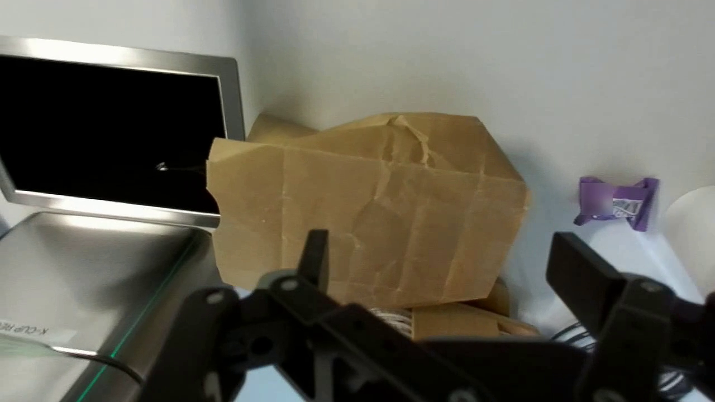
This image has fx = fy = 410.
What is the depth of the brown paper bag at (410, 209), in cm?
31.9
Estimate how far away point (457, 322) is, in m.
0.407
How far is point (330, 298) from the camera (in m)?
0.109
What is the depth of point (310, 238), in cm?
14.7
